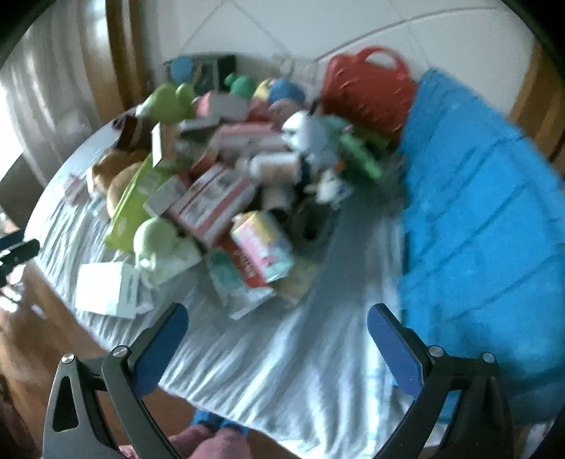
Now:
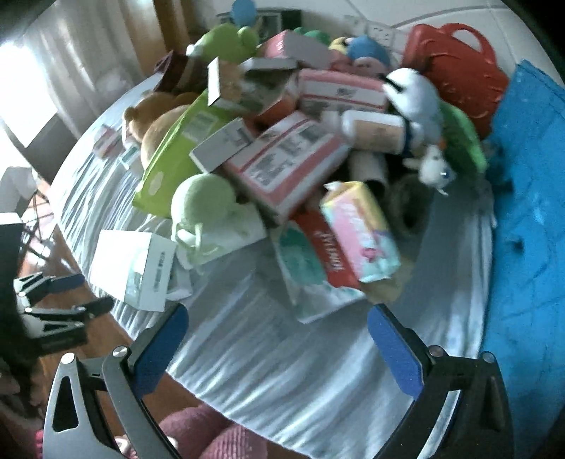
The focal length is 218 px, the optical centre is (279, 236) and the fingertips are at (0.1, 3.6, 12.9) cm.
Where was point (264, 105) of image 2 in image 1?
[194, 160]
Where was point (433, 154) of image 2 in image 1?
[328, 177]
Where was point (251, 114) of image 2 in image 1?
[185, 169]
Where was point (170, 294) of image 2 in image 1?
[138, 308]
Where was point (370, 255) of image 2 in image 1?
[268, 262]
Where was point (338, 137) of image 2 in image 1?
[246, 180]
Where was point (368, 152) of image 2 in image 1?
[275, 186]
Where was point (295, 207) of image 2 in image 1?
[218, 236]
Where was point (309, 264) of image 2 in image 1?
[232, 276]
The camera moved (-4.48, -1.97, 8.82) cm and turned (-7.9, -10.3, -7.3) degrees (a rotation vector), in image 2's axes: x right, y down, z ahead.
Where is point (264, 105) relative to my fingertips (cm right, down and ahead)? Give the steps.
Match in image 1: (194, 160)
Lens distortion: too large to triangulate
Estimated depth ~ 24.4 cm
Right of the camera ~ -2.0 cm
Down from the camera ~ -16.9 cm
From the fingertips = (right, down, depth) - fingertips = (-2.0, -16.9, 24.4) - (0.1, 3.6, 12.9) = (-2.1, -20.5, 11.5) cm
Between the fingers? no
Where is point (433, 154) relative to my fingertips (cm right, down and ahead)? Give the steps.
Match in image 1: (328, 177)
Lens distortion: too large to triangulate
Estimated depth ~ 21.0 cm
Right of the camera ~ 19.3 cm
Down from the camera ~ -10.3 cm
From the fingertips = (right, down, depth) - fingertips = (19.3, -10.3, 21.0) - (0.1, 3.6, 12.9) = (19.2, -13.9, 8.1) cm
Between the fingers? no
